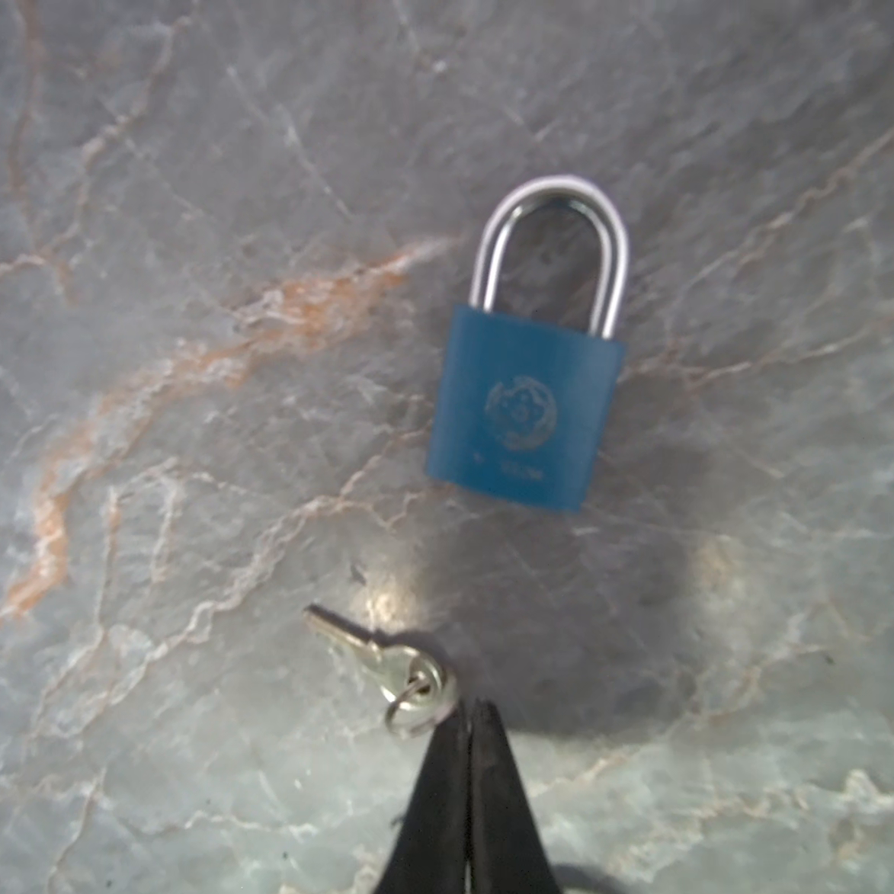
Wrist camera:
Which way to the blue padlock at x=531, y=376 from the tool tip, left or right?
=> right
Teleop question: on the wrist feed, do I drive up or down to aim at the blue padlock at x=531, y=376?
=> up
